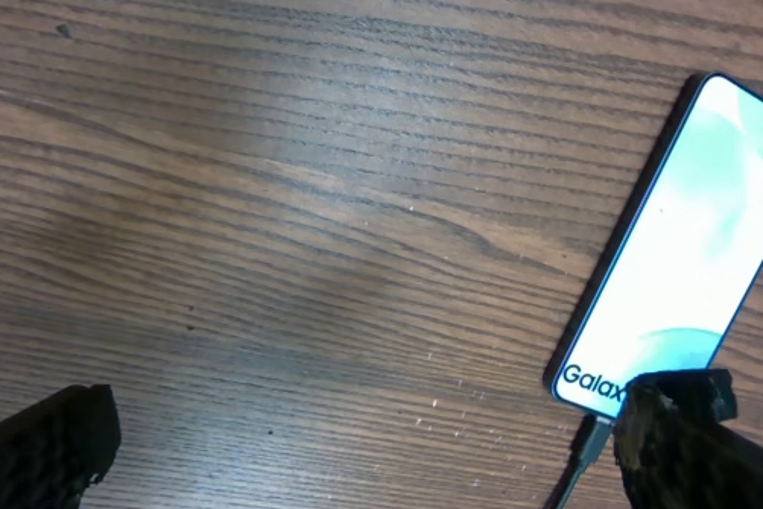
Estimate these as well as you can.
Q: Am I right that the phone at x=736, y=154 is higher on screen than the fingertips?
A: yes
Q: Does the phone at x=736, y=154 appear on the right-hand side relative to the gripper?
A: yes
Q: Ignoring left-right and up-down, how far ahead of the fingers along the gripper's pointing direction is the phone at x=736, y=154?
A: approximately 0.140 metres
